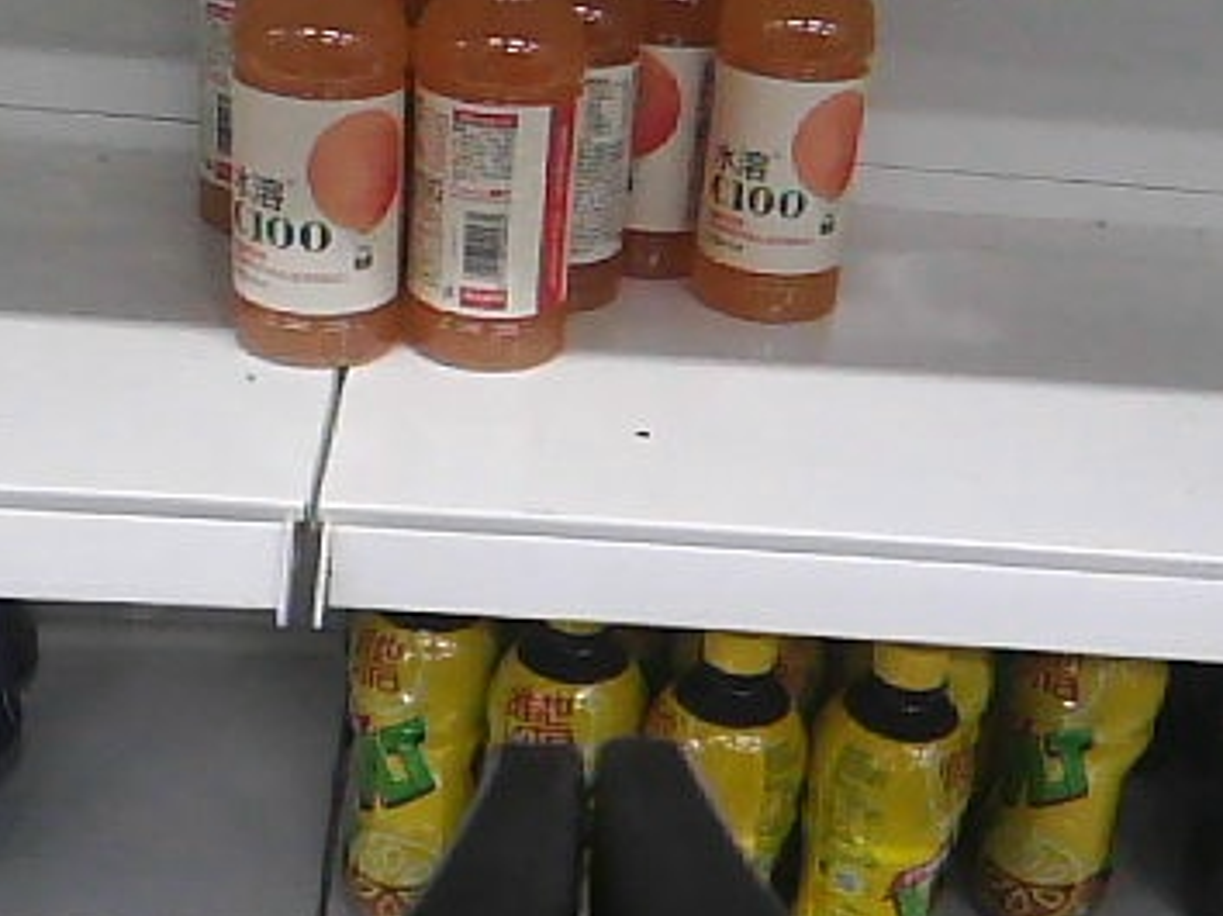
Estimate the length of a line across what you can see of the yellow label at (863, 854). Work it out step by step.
Actual size ≈ 5.4 cm
Endpoints: (805, 842), (937, 871)
Size in the image = √((937 − 805)² + (871 − 842)²) = 135 px
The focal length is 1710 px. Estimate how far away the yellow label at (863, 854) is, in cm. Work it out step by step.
Distance = focal length × actual size ÷ size in the image = 1710 × 5.4 ÷ 135 = 68.4 cm
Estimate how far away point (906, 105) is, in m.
0.848
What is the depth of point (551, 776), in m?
0.110
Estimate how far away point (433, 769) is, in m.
0.745
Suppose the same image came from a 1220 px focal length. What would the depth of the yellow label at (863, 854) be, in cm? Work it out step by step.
Distance = focal length × actual size ÷ size in the image = 1220 × 5.4 ÷ 135 = 48.8 cm
